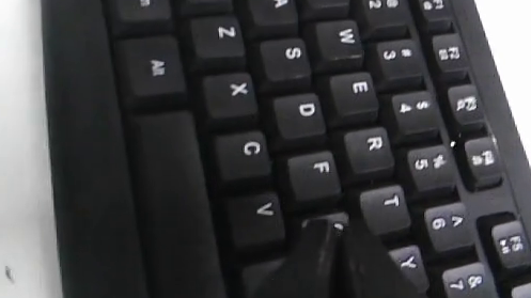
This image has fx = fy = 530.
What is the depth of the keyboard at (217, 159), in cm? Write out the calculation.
Physical span: about 14.8 cm
Edge pixels: (51, 159), (526, 159)
Span in pixels = 526 - 51 = 475 px
Distance = focal length * physical span / span in pixels = 530 * 14.8 / 475 = 16.5 cm
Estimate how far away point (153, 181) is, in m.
0.14
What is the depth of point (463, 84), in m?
0.18
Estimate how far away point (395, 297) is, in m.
0.08
